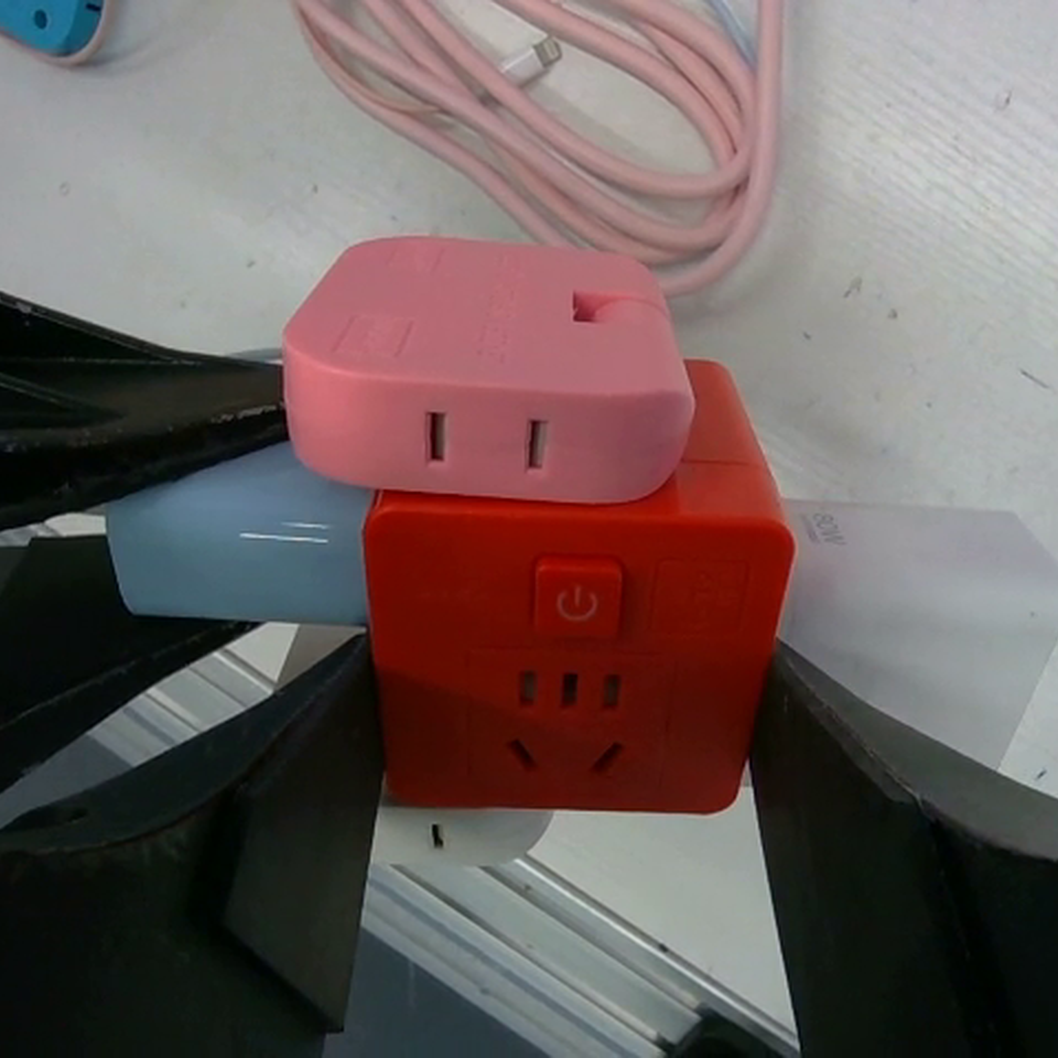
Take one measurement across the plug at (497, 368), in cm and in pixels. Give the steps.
Real size ≈ 5.0 cm
Edge pixels: (283, 355), (687, 381)
Size in pixels = sqrt((687 - 283)^2 + (381 - 355)^2) = 405 px
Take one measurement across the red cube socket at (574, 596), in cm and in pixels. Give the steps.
Real size ≈ 5.8 cm
Edge pixels: (371, 613), (785, 580)
Size in pixels = sqrt((785 - 371)^2 + (613 - 580)^2) = 415 px
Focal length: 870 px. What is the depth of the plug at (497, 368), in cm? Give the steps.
Depth = focal length * real size / size in pixels = 870 * 5.0 / 405 = 10.7 cm
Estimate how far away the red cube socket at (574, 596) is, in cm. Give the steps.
Depth = focal length * real size / size in pixels = 870 * 5.8 / 415 = 12.2 cm
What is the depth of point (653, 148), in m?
0.278
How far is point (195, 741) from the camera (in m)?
0.094
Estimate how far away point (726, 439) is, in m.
0.132
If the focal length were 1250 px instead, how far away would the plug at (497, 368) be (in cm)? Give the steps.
Depth = focal length * real size / size in pixels = 1250 * 5.0 / 405 = 15.4 cm
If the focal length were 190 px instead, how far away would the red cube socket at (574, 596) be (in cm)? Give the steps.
Depth = focal length * real size / size in pixels = 190 * 5.8 / 415 = 2.7 cm
